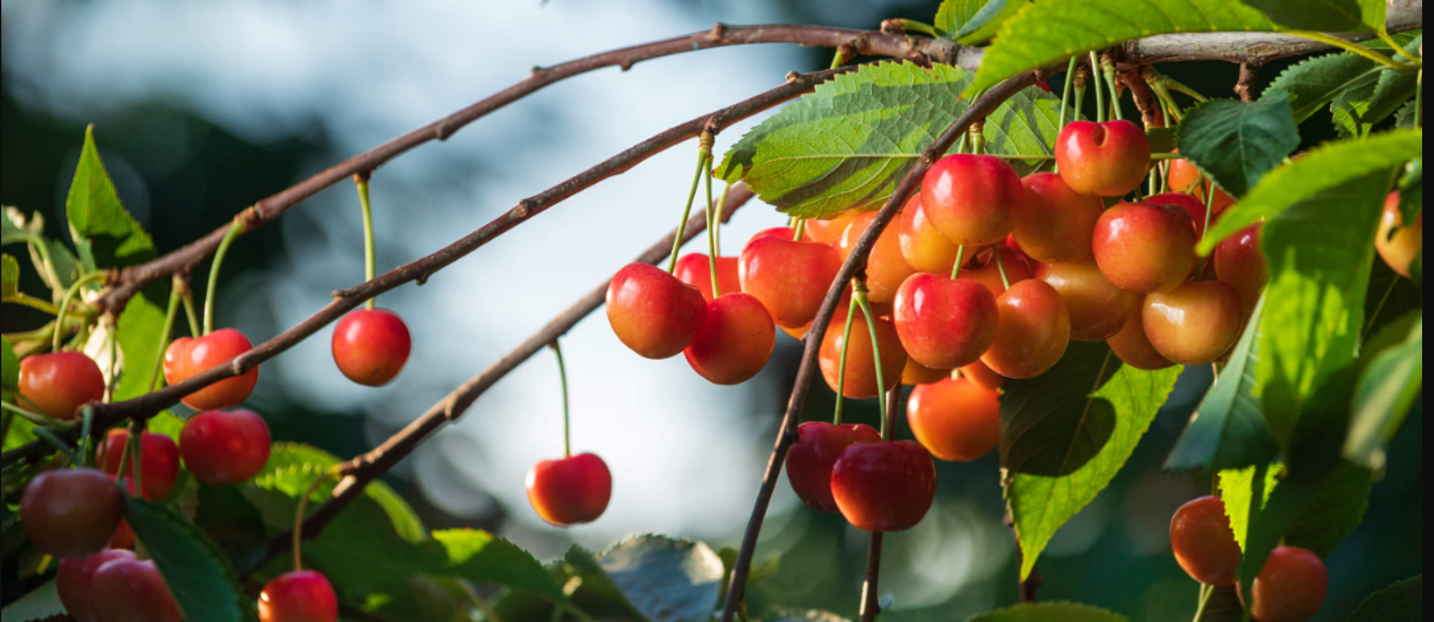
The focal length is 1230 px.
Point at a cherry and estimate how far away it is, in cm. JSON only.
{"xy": [884, 484], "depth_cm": 25.7}
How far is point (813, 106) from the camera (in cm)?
27.3
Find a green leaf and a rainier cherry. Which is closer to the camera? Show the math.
Green leaf: at (875, 137), depth ≈ 27.6 cm
Rainier cherry: at (206, 360), depth ≈ 32.6 cm
Compare the depths: 27.6 < 32.6
Answer: green leaf
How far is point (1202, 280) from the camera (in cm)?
24.3
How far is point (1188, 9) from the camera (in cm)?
21.8
